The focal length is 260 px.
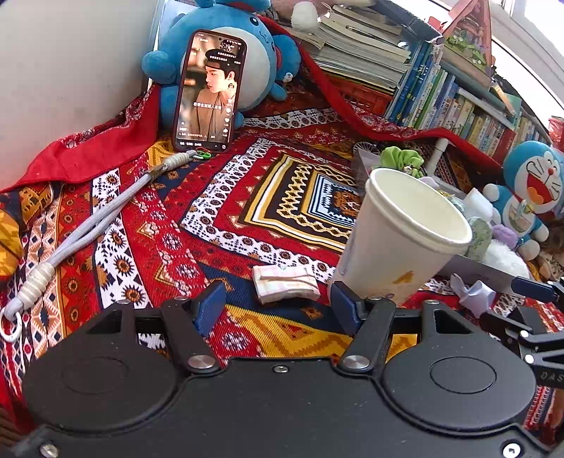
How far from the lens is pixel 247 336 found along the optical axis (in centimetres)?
14.4

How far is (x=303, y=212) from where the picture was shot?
0.866ft

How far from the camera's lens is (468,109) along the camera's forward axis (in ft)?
1.514

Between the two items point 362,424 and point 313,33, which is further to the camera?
point 313,33

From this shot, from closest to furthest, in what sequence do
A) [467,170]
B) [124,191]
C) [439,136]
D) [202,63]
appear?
[124,191]
[202,63]
[439,136]
[467,170]

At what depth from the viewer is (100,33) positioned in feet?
0.596

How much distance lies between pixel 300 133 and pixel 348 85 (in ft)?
0.443

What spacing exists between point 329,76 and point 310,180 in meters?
0.255

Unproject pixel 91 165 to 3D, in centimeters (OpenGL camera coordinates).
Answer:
(-19.4, 5.8, -21.5)

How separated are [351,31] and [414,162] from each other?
11.57 inches

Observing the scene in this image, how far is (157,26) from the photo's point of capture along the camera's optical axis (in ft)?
0.893

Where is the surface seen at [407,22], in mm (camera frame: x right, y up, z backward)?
(247, 388, -356)

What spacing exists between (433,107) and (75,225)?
65.1 centimetres

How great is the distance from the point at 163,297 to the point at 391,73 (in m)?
0.519

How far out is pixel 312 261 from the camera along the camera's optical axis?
21.4 cm

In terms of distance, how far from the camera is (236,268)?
0.186 meters

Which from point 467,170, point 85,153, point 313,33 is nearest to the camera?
point 85,153

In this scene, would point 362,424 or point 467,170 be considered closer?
point 362,424

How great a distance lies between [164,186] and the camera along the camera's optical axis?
0.236 meters

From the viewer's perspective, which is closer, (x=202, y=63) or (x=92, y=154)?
(x=92, y=154)

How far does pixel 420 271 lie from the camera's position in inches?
5.14

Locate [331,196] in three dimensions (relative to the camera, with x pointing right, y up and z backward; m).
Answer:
(0.060, 0.030, -0.306)

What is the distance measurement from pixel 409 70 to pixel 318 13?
218 mm
